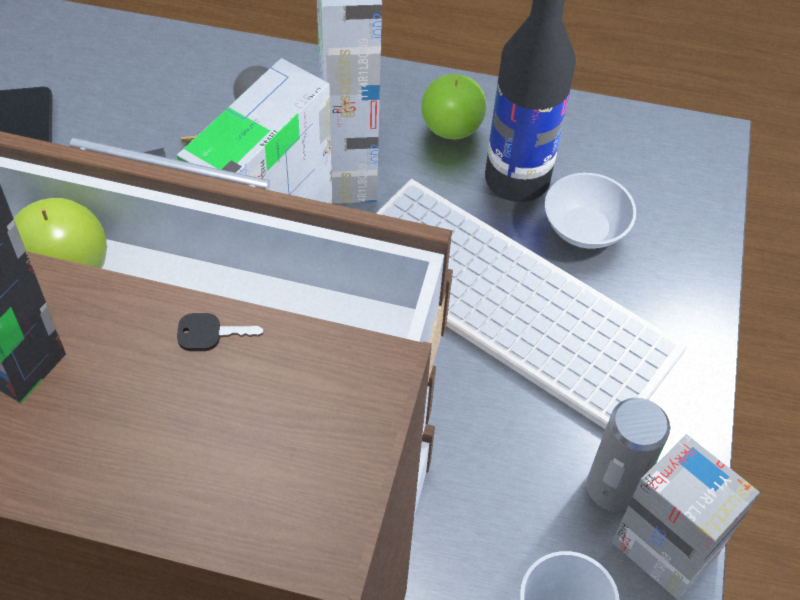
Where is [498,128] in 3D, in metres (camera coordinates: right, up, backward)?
(0.105, 0.183, -1.255)

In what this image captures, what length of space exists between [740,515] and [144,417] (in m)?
0.537

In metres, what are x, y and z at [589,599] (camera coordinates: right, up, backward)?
(0.164, -0.259, -1.016)

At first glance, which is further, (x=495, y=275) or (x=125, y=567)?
(x=495, y=275)

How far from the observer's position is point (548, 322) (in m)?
1.217

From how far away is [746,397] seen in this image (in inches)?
78.33

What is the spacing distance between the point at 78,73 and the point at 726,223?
2.572ft

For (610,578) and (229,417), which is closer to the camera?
(229,417)

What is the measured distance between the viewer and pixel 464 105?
1324mm

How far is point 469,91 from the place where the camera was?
1330mm

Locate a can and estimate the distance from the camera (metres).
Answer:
[627,452], 1.018 metres

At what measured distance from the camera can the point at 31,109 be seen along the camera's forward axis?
4.501 feet

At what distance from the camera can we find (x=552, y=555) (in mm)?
984

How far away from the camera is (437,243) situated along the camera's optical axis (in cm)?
77.3

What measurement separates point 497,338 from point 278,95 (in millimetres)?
329

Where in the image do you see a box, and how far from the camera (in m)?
(352, 93), 1.175 m

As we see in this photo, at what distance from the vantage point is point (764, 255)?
2.161m

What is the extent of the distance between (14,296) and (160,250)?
0.740ft
